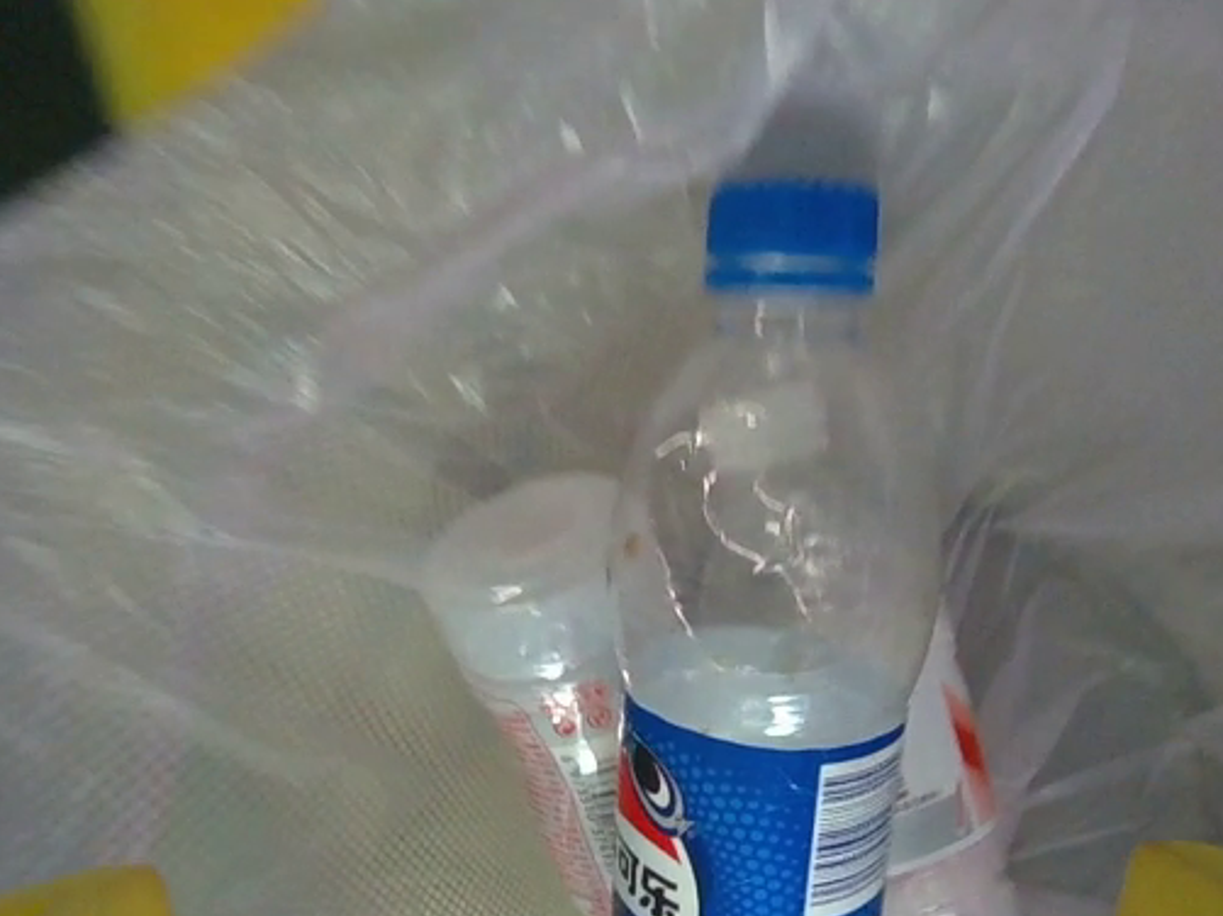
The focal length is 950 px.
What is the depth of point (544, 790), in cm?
22.5
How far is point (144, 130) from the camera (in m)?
0.099
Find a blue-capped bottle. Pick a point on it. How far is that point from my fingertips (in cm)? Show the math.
Where the fingertips would meet: at (643, 901), depth ≈ 9.3 cm
Blue-capped bottle: at (773, 563), depth ≈ 17.6 cm
Ahead = object depth - fingertip depth = 17.6 - 9.3 = 8.3 cm
Right of the fingertips ≈ 2.6 cm
Down from the fingertips ≈ -3.0 cm
Distance = √(ahead² + right² + down²) = √(8.3² + 2.6² + (-3.0)²) = 9.2 cm
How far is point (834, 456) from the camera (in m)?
0.177
